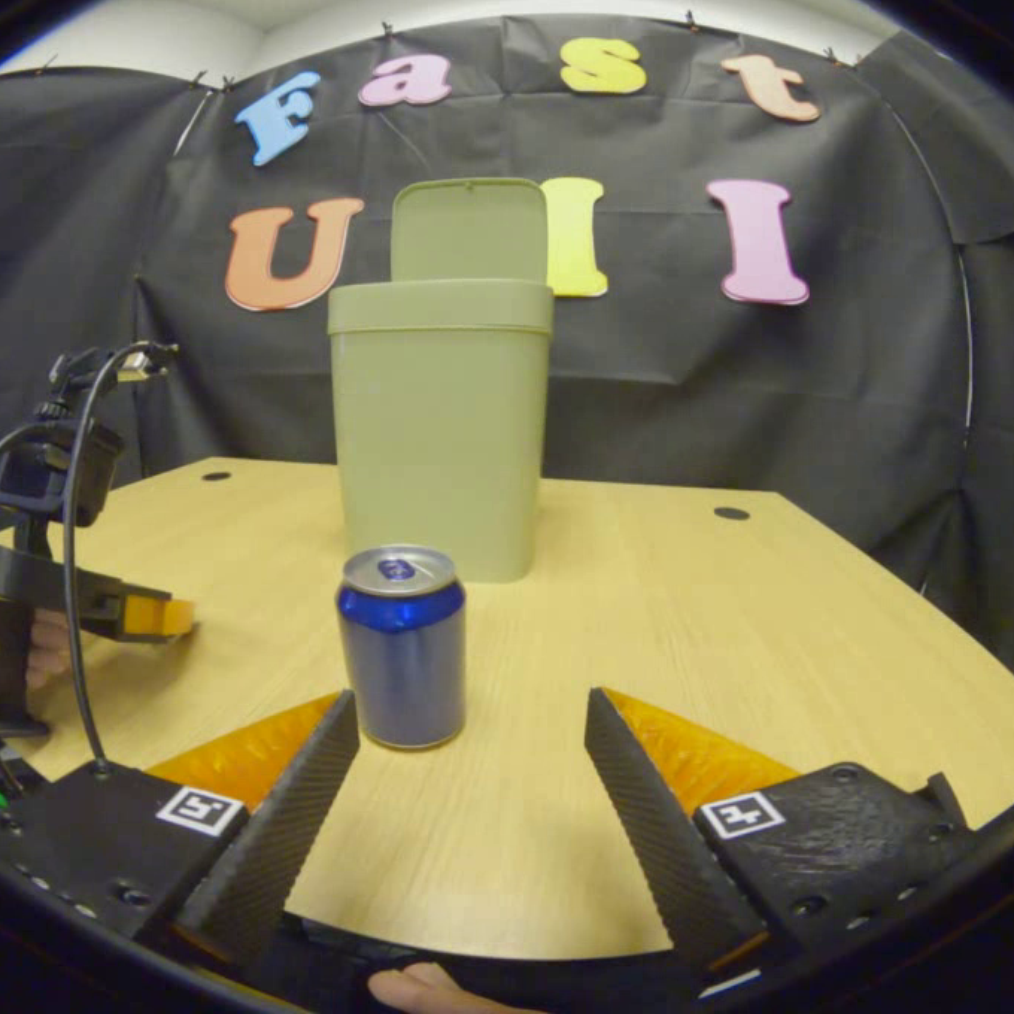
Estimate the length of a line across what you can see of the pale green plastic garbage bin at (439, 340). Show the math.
Real span ≈ 18.5 cm
Opposite edges: (333, 380), (546, 380)
Apparent span = 546 - 333 = 213 px
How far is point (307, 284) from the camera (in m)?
0.83
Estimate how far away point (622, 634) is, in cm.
35.0
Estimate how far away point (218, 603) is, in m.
0.37
